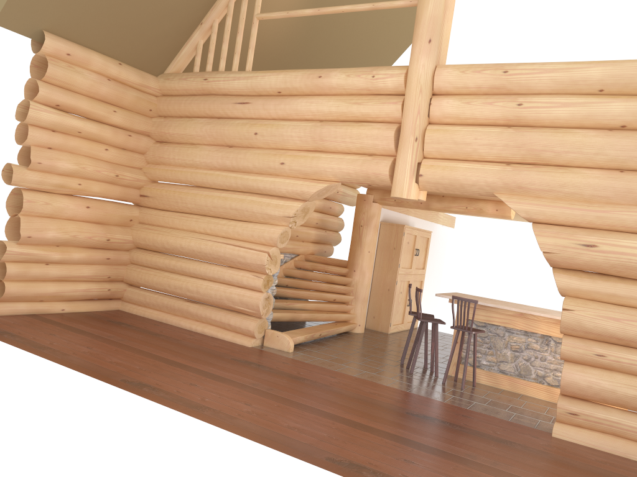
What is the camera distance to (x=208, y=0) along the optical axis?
31.7 feet

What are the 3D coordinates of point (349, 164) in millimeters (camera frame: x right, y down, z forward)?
(452, -1091, 8094)

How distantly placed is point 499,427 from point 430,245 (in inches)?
365

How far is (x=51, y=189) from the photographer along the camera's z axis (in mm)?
8855

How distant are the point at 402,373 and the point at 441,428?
92.6 inches

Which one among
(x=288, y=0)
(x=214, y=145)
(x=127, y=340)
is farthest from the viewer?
(x=288, y=0)

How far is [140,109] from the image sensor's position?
9.99 meters

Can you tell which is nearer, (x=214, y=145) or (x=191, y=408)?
(x=191, y=408)

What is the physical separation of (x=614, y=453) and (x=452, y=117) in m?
4.50

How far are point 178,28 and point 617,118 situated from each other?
7203 mm

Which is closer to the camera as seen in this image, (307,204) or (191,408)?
(191,408)

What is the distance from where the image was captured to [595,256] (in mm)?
6353

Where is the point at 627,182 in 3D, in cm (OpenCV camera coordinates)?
(351, -63, 628)

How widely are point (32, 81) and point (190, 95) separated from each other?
260cm

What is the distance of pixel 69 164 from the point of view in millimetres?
8929

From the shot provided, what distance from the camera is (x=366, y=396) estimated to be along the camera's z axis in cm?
693

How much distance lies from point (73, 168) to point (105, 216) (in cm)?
109

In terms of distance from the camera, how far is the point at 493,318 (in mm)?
8541

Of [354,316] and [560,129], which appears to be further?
[354,316]

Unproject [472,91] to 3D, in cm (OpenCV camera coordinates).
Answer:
(206, -197, 738)

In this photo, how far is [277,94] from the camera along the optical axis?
904 cm

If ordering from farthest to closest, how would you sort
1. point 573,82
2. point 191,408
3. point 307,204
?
point 307,204 → point 573,82 → point 191,408

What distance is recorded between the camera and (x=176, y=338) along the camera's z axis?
8.57 meters
